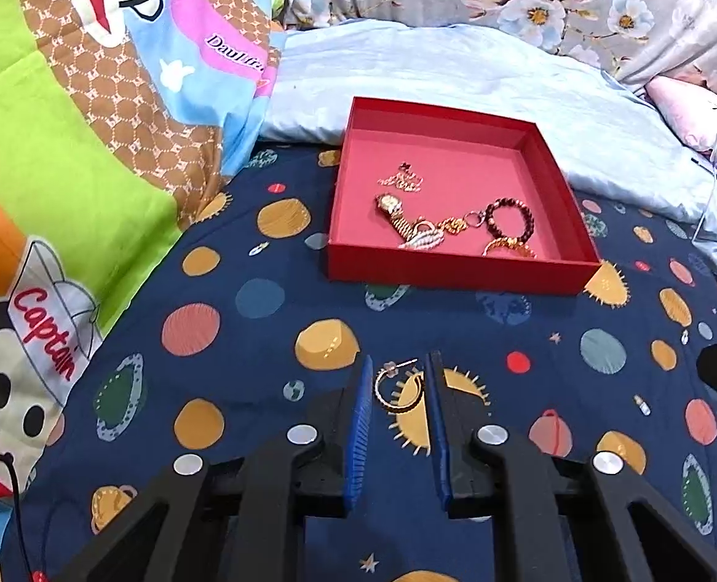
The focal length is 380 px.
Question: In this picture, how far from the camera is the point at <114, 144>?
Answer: 29.0 centimetres.

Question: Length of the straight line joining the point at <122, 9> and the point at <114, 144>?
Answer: 20.0 centimetres.

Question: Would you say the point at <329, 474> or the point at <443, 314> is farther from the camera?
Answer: The point at <443, 314>.

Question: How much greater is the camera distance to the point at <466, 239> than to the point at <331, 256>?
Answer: 6.3 centimetres.

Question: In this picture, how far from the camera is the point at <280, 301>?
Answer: 29.9 centimetres.

